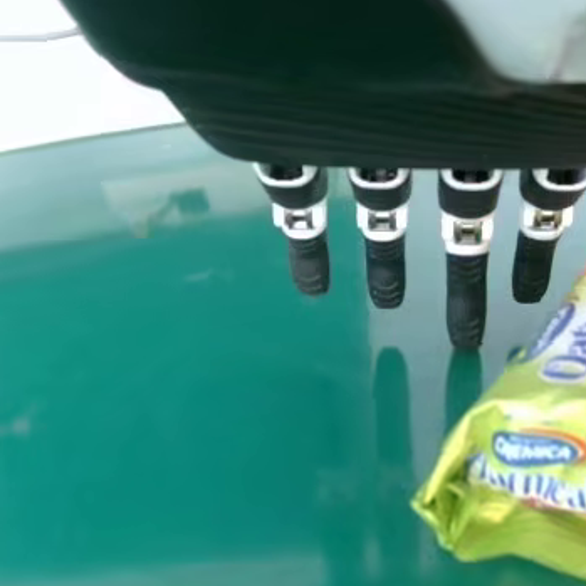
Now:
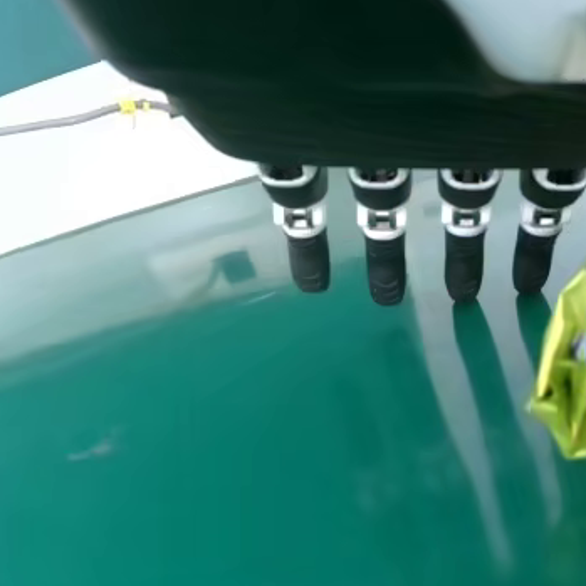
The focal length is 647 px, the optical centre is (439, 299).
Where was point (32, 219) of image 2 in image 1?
out of view
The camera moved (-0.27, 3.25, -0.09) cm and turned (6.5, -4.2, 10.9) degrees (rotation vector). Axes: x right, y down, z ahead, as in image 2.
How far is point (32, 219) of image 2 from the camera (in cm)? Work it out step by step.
Same point in image 1: out of view, so can't triangulate
Estimated depth ~ 36.7 cm
